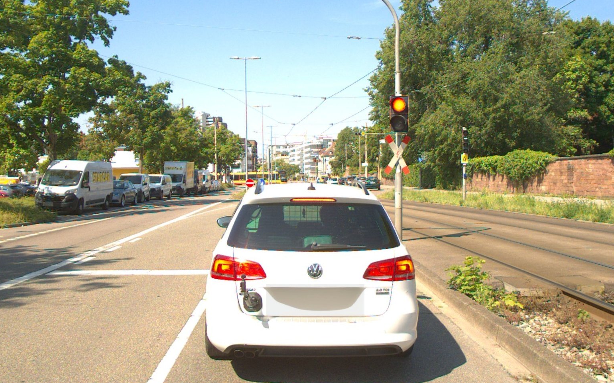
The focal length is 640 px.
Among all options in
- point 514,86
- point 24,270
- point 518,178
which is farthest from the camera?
point 514,86

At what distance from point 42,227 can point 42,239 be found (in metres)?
6.06

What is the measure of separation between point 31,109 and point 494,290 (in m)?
29.9

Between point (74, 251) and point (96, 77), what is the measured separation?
20.3 m

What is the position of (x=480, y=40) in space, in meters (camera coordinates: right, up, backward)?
(14.36, 11.95, -53.19)

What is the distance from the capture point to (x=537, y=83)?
52285 millimetres

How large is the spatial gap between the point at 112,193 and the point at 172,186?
61.6ft

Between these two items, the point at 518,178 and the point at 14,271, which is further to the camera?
the point at 518,178

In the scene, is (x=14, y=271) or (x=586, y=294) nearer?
(x=586, y=294)

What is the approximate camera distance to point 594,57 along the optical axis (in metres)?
78.4

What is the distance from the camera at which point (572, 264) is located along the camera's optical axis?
9.73 metres

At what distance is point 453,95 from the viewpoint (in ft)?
187

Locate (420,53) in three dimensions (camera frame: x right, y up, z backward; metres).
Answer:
(10.06, 11.64, -57.00)

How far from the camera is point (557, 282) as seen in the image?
845cm

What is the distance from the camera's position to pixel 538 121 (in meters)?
51.2

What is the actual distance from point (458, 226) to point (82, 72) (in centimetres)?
2178

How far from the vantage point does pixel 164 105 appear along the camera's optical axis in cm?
5596

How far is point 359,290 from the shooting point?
468 centimetres

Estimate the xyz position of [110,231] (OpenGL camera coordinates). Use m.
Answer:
(-5.66, -1.11, -18.51)

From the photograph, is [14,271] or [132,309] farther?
[14,271]

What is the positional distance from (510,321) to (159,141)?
51529mm

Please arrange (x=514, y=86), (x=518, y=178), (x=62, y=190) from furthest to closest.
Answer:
(x=514, y=86)
(x=518, y=178)
(x=62, y=190)

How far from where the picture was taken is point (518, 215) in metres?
21.8
